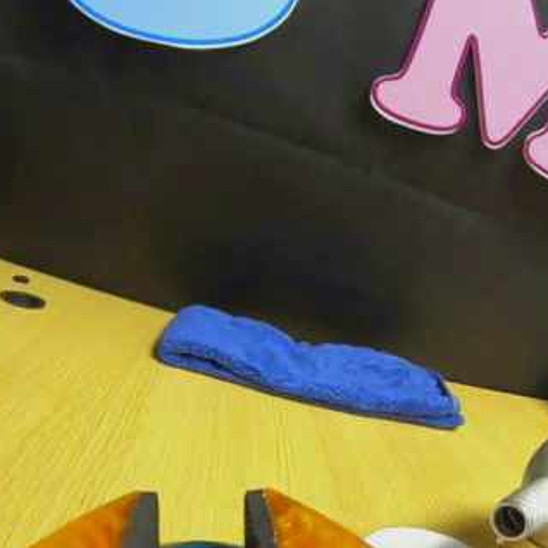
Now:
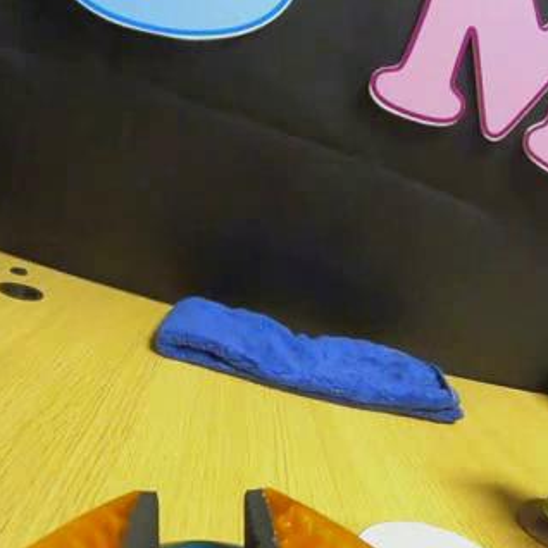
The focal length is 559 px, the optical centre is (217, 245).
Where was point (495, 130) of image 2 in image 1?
[495, 137]
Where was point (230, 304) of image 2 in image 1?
[232, 312]
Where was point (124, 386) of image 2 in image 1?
[128, 394]
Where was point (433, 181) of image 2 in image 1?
[434, 189]
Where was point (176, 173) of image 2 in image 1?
[178, 181]
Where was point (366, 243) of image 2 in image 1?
[367, 251]
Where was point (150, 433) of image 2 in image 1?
[153, 440]
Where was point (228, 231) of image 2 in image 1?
[230, 239]
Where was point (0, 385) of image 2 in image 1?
[5, 394]
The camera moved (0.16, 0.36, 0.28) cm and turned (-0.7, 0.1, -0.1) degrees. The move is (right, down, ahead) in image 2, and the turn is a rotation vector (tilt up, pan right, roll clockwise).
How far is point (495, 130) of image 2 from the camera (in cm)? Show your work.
In image 1: (495, 137)
Lens distortion: too large to triangulate
Depth by eye: about 63.7 cm
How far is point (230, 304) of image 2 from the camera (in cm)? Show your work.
In image 1: (232, 312)
Lens distortion: too large to triangulate
Depth by eye: about 74.3 cm
